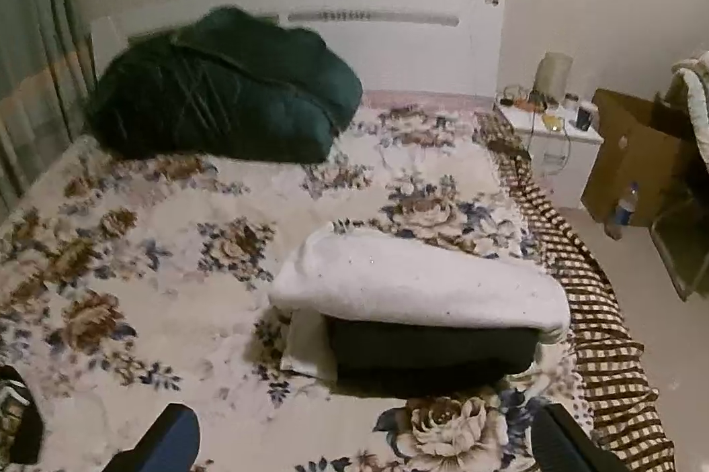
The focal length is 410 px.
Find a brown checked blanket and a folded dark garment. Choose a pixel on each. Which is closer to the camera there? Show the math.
Brown checked blanket: at (609, 342), depth ≈ 73.7 cm
Folded dark garment: at (427, 352), depth ≈ 60.4 cm
Compare the depths: 60.4 < 73.7
Answer: folded dark garment
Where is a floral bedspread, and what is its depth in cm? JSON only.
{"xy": [105, 301], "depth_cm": 77.7}
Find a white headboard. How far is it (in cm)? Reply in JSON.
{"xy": [427, 26], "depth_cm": 141.5}
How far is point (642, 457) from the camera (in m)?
0.567
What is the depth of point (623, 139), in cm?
149.5
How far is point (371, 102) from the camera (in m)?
1.495
